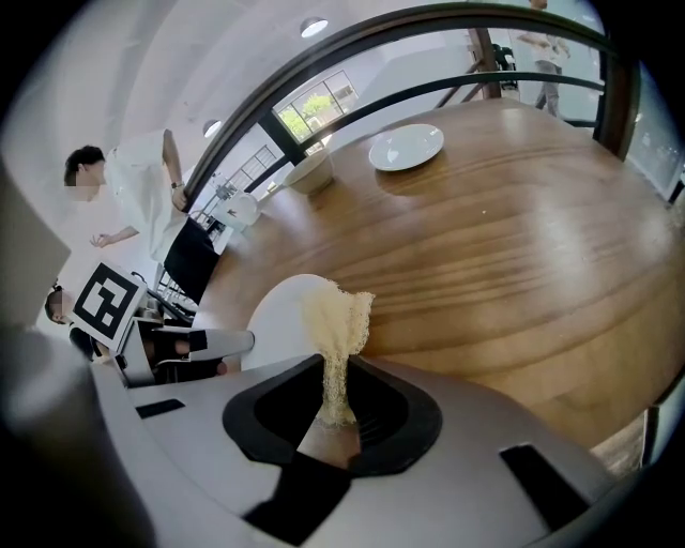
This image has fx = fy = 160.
how far away is the spot at (438, 348) from the camera in this shot
Answer:
9.5 cm
Which of the plate at (280, 321) and the pale yellow sponge at (334, 325) is at the front, depth-wise?
Answer:
the pale yellow sponge
Quick one: depth of the spot at (391, 258)?
Answer:
14.7 cm
